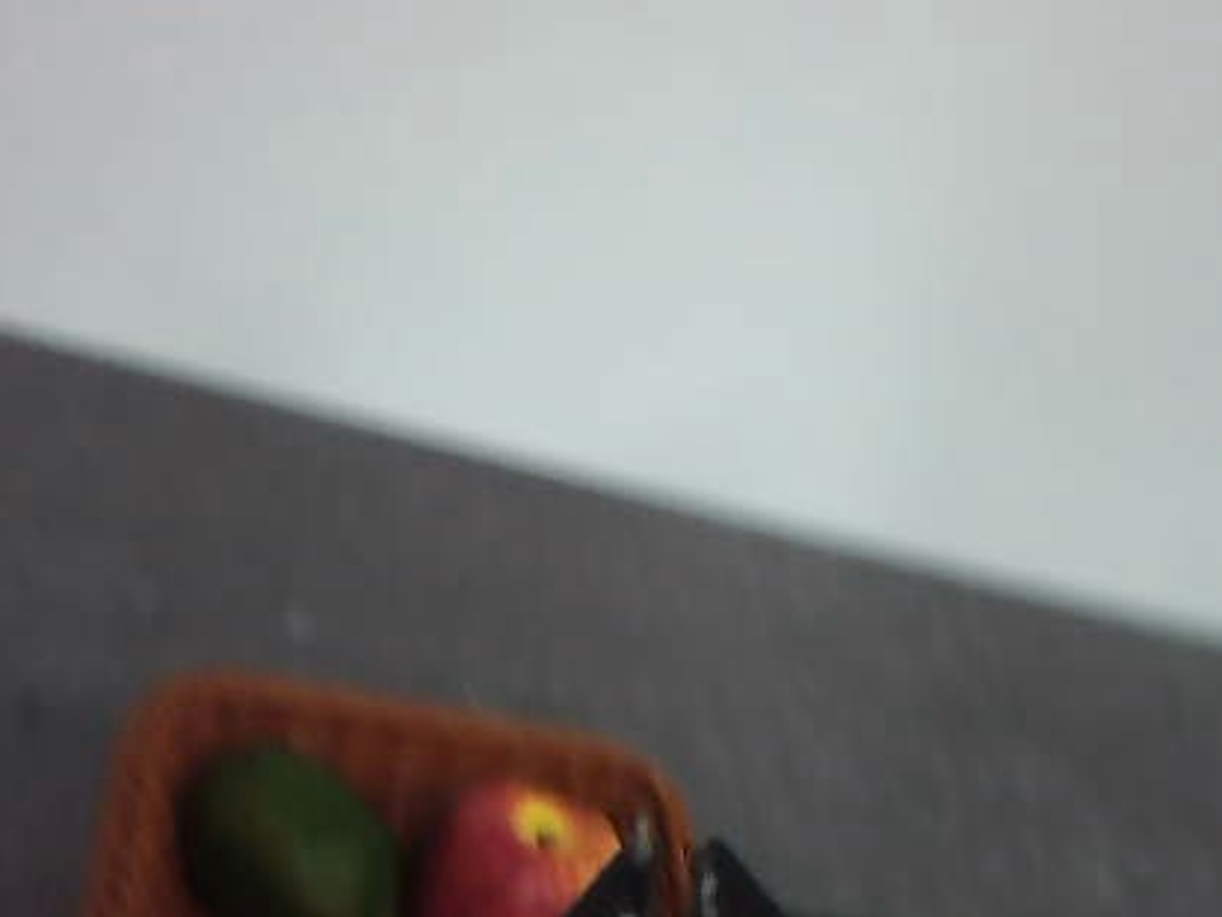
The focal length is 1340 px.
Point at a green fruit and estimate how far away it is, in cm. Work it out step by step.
Pixel: (288, 859)
Opposite edges: (184, 857), (397, 857)
Size in pixels = 397 - 184 = 213 px
Actual size ≈ 6.6 cm
Depth = focal length · actual size / size in pixels = 1340 · 6.6 / 213 = 41.5 cm
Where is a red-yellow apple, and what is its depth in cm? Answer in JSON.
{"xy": [513, 859], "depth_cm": 42.1}
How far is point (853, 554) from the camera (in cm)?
88.0
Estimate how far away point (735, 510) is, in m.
0.850
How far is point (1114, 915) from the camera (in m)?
0.663
